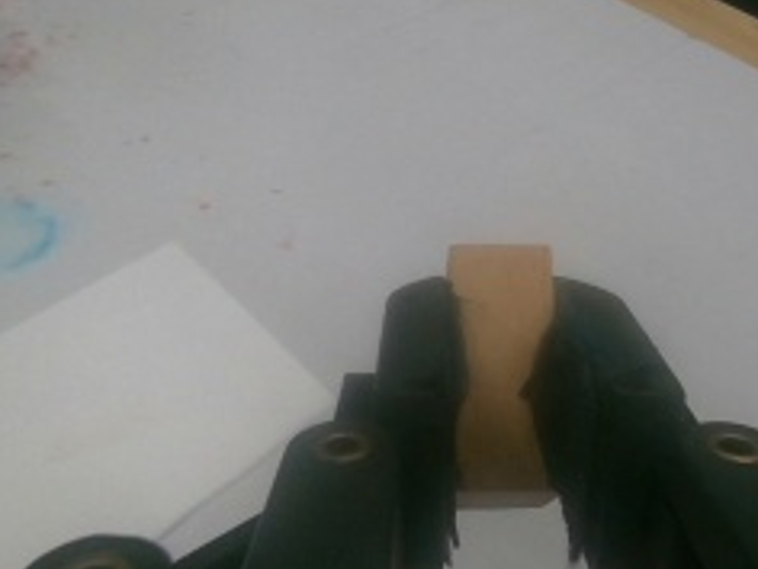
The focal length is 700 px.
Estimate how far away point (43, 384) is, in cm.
24.4
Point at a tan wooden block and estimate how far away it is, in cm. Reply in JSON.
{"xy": [496, 361], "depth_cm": 9.9}
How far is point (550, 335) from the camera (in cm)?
9.8
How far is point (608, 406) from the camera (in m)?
0.079
